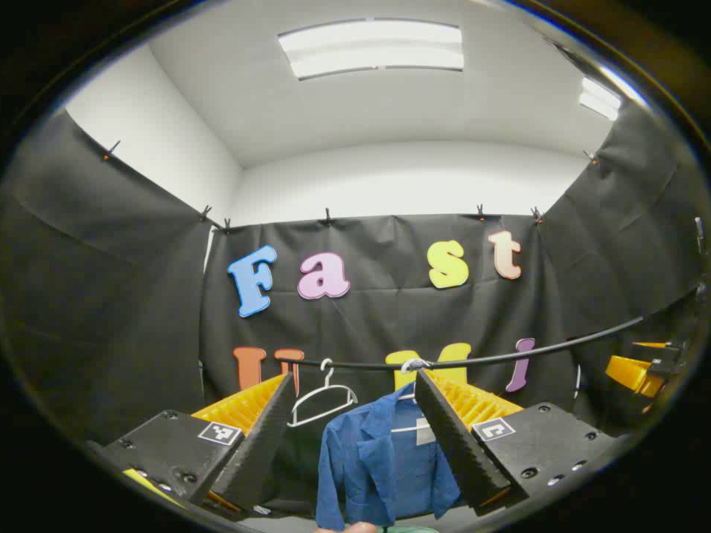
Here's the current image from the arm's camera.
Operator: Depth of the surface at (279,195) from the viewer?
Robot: 1.9 metres
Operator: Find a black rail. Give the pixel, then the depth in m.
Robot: (475,361), 0.4 metres
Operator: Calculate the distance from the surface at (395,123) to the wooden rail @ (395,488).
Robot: Can't see any wooden rail
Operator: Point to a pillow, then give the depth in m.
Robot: Not in view
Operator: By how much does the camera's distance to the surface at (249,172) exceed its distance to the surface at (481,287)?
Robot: 1.2 metres
